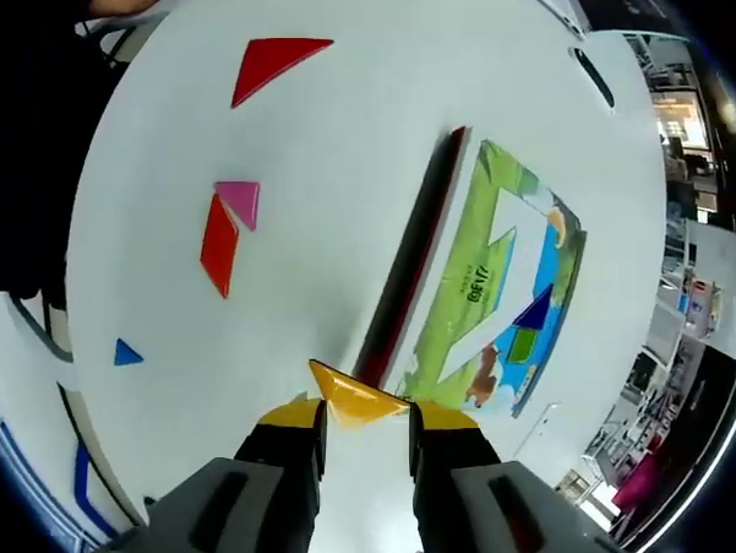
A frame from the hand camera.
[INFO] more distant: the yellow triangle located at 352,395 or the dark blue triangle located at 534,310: dark blue triangle
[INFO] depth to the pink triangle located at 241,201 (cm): 13.7
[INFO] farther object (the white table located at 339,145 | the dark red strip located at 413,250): dark red strip
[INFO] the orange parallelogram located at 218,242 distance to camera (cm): 13.7
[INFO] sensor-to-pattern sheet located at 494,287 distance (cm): 16.6
